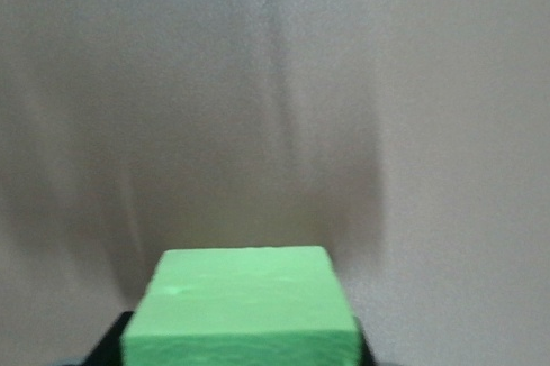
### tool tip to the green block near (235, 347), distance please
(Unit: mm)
~63 mm

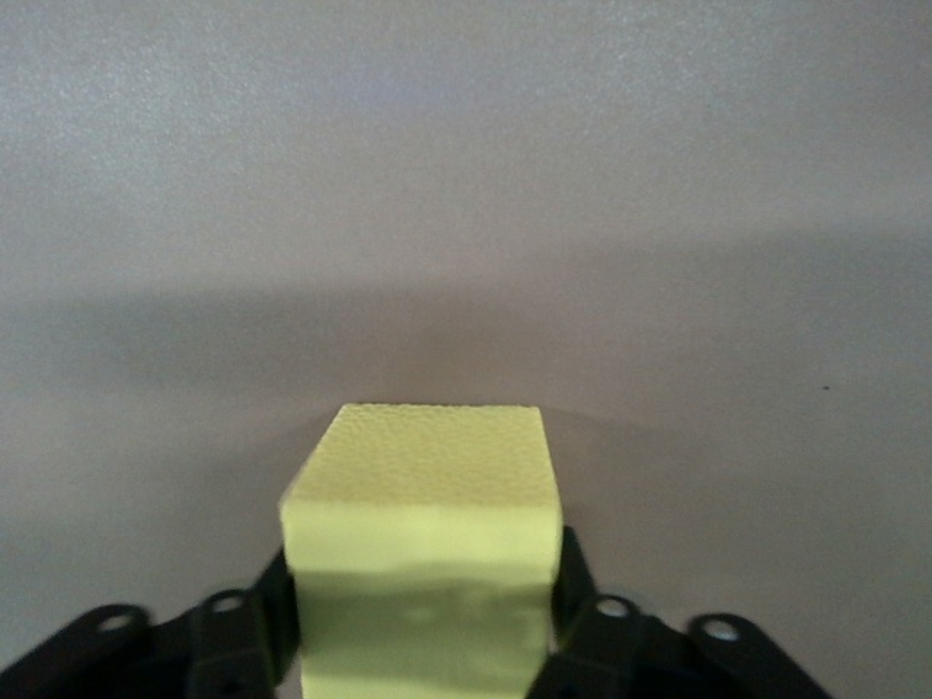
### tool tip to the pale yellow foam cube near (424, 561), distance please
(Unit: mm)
~44 mm

